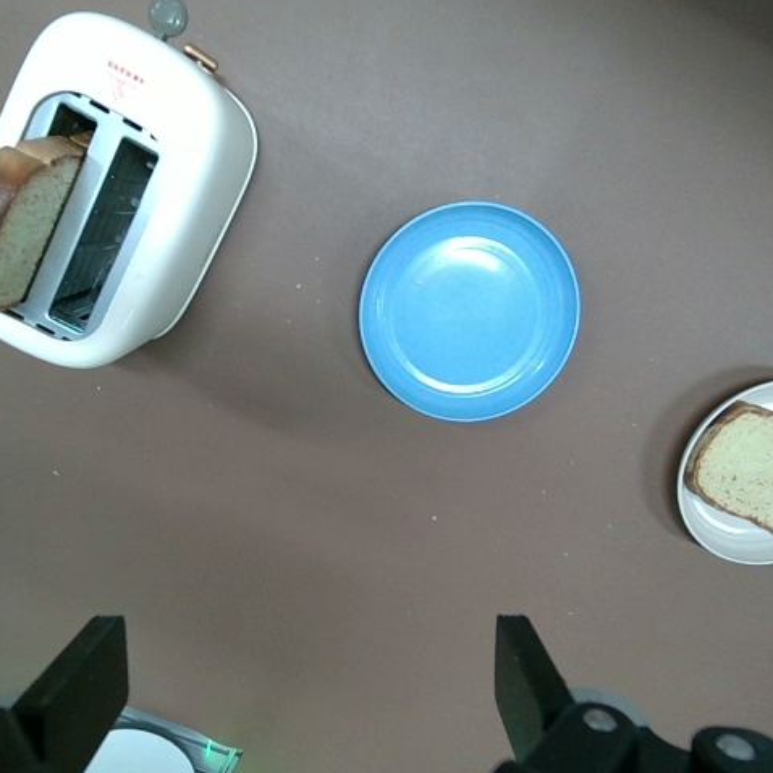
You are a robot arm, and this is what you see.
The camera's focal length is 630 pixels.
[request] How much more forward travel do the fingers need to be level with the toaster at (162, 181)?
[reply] 24.4 cm
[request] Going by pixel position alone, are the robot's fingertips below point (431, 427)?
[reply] yes
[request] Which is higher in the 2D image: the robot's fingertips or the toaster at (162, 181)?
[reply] the toaster at (162, 181)
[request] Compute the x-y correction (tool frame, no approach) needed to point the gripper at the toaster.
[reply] left 11.0 cm and up 17.4 cm
